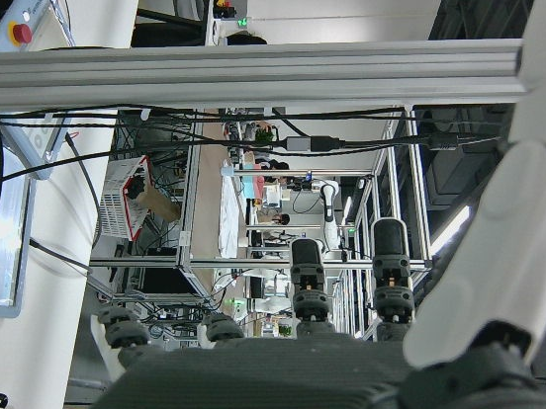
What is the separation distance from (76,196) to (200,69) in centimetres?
72.8

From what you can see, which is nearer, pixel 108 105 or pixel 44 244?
pixel 108 105

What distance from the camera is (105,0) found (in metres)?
1.282

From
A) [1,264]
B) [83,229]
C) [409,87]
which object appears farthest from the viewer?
[83,229]

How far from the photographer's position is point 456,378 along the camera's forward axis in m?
0.094

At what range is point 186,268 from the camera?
2210 millimetres

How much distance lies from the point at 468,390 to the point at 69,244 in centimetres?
108.1

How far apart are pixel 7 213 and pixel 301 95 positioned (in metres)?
0.589

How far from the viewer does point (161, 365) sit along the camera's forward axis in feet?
0.342

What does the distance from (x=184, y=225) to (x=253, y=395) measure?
2.241m

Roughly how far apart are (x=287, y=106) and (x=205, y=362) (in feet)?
1.321

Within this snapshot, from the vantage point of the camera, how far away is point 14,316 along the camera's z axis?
771 mm

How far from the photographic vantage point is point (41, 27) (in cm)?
77.6

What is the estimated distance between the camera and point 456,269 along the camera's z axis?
10.5 centimetres

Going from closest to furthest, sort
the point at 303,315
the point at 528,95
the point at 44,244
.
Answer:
the point at 528,95 < the point at 303,315 < the point at 44,244

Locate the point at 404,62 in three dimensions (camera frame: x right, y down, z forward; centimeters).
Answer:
(13.4, -14.5, 47.5)

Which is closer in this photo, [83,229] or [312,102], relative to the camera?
[312,102]

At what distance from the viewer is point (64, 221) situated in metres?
1.022

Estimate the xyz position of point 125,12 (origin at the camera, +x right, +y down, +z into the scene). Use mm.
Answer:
(-458, -596, 1428)

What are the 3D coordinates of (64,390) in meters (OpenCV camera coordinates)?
(-0.462, 0.414, 0.999)

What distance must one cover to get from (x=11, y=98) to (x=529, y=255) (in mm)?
524

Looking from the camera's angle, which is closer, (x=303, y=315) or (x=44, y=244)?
(x=303, y=315)

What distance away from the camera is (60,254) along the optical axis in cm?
100.3
